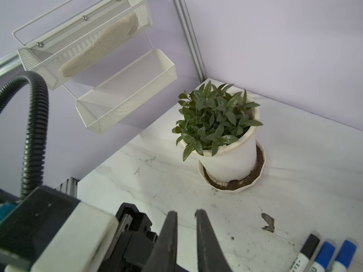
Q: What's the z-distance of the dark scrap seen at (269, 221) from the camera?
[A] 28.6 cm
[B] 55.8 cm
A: A
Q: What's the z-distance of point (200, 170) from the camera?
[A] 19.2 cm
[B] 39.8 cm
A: B
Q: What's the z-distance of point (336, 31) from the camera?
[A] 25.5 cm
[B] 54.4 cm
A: A
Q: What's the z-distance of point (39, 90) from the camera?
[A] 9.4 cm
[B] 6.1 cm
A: A
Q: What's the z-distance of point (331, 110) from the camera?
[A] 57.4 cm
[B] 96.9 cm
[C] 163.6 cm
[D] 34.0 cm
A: D
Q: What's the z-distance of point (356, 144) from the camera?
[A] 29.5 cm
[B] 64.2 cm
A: A
